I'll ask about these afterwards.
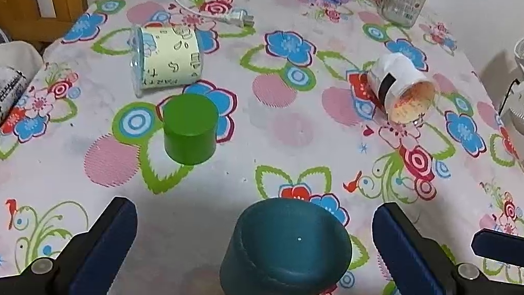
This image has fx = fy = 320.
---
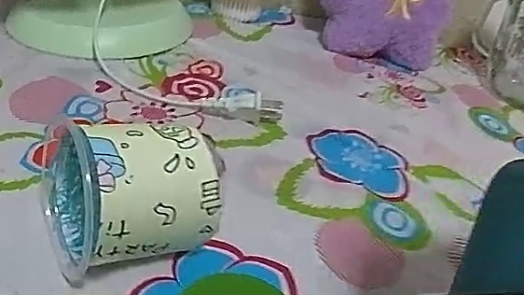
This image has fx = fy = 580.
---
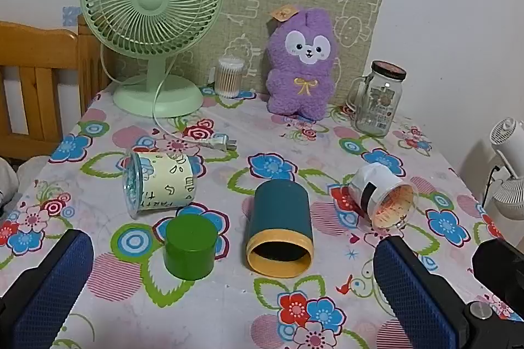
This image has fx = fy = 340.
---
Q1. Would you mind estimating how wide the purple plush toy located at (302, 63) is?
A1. Roughly 129 millimetres.

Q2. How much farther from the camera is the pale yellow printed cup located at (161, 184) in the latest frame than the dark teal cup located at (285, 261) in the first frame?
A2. 215 millimetres.

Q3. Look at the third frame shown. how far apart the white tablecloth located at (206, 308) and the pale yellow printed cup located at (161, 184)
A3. Roughly 139 millimetres.

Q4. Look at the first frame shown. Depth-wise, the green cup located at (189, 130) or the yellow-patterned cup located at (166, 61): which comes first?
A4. The green cup.

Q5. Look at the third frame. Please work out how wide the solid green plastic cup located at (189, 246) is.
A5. Roughly 47 millimetres.

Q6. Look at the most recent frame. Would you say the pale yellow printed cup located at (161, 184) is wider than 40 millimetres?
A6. Yep.

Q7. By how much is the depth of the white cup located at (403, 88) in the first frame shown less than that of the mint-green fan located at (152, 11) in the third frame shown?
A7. 131 millimetres.

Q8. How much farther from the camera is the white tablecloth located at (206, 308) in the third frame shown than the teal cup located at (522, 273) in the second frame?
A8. 117 millimetres.

